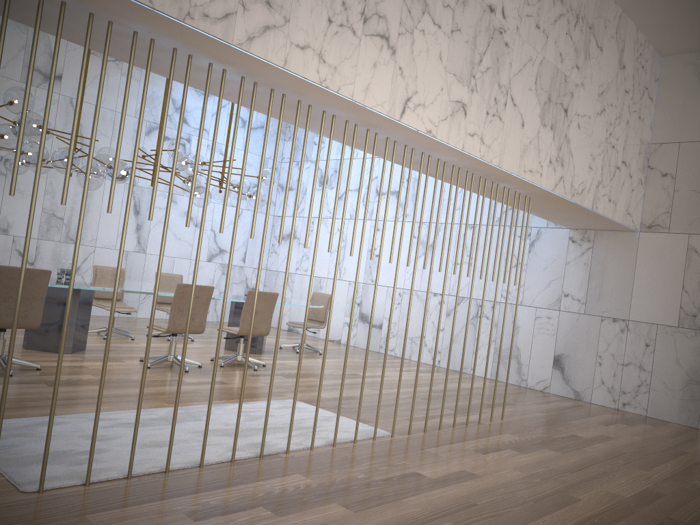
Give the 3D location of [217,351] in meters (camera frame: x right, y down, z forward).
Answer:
(-0.83, 0.56, 3.80)

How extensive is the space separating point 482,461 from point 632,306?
15.6ft

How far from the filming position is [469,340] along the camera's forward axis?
10129 millimetres

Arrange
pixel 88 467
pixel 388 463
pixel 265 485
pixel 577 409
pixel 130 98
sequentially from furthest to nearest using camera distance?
pixel 130 98, pixel 577 409, pixel 388 463, pixel 265 485, pixel 88 467

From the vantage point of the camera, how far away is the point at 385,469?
4.25 metres

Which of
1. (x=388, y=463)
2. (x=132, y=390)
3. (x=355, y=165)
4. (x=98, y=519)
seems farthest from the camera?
(x=355, y=165)

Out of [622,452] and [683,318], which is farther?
[683,318]

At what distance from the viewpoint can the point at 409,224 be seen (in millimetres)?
11259

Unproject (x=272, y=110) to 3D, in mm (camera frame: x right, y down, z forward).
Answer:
(-598, -1172, 4673)

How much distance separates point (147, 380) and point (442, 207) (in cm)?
633

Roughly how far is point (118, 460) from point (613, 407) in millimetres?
7044

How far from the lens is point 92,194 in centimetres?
1088

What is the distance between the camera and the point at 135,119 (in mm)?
11355

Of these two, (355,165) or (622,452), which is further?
(355,165)

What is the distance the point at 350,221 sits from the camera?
12.3 metres

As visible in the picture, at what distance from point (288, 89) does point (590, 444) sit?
4479 millimetres

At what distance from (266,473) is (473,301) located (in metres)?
6.86

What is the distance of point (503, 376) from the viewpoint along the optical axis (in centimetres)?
964

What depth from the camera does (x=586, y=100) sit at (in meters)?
6.86

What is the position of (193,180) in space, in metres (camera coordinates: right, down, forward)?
(-0.92, -0.48, 3.58)

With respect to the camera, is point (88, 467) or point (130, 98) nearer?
point (88, 467)

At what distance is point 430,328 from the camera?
1069cm

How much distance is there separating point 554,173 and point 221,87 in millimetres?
4021
